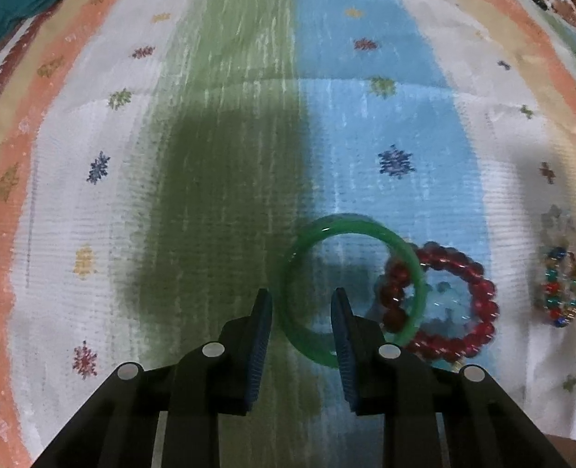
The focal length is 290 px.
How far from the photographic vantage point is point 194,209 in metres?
0.148

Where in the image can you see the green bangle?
(412, 257)

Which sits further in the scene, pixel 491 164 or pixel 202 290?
pixel 491 164

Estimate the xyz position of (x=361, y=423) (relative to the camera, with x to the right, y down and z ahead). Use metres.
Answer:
(0.037, 0.099, 0.121)

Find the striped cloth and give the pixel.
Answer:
[250,63]

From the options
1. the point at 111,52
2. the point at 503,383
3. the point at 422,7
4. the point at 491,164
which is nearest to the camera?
the point at 503,383

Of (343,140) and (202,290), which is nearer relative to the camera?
(202,290)

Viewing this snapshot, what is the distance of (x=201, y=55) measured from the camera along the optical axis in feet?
0.595

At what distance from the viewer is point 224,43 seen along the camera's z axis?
0.185 m

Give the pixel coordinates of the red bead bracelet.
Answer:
[477, 290]

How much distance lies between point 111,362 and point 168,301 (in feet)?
0.171

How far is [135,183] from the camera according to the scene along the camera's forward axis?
0.494 feet

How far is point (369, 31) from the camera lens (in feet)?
0.630

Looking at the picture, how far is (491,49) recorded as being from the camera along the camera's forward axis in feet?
0.634

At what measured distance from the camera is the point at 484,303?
5.37 inches

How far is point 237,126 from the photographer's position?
164 mm

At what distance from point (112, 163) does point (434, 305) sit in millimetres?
212

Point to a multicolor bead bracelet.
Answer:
(558, 290)

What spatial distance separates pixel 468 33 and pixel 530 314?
0.910 feet

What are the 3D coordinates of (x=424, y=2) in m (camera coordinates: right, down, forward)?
(0.149, -0.262, 0.212)

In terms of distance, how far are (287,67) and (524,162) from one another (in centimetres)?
19.6
